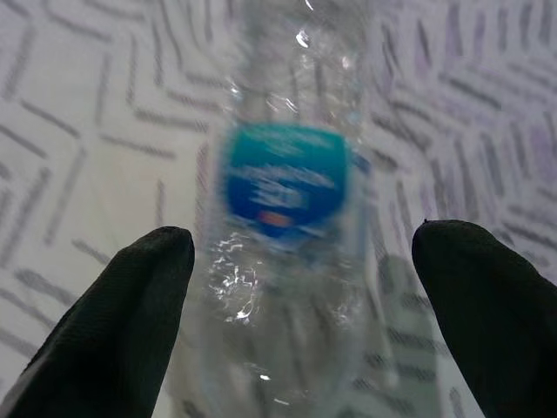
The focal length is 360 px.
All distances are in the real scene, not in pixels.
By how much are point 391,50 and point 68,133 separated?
0.587 feet

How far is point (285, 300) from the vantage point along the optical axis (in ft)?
0.50

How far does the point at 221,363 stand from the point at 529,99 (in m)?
0.22

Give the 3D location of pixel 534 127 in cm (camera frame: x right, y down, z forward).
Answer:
(14.4, -4.8, 19.9)

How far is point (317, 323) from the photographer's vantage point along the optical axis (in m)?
0.15

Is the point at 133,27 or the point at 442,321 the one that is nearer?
the point at 442,321

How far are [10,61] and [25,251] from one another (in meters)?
0.10

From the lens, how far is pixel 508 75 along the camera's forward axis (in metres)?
0.21

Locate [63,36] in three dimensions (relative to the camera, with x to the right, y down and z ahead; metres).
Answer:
(-0.116, -0.093, 0.184)

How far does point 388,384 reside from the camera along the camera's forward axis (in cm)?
15.4

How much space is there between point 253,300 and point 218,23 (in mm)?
151

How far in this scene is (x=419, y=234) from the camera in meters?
0.10

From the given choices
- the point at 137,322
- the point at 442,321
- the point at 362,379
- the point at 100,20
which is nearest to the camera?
the point at 137,322

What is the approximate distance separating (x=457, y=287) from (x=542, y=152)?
0.16 m

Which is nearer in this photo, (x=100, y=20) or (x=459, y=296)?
(x=459, y=296)

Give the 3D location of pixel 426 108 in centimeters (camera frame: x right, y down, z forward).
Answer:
(8.0, -5.7, 19.4)

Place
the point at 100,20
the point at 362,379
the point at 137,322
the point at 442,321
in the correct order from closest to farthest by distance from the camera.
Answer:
1. the point at 137,322
2. the point at 442,321
3. the point at 362,379
4. the point at 100,20

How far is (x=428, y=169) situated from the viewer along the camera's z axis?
0.18m

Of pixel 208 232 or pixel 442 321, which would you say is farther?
pixel 208 232

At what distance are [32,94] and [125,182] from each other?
6.9 cm

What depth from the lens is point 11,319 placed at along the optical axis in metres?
0.15

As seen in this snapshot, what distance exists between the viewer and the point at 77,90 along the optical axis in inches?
6.96

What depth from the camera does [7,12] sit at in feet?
0.60
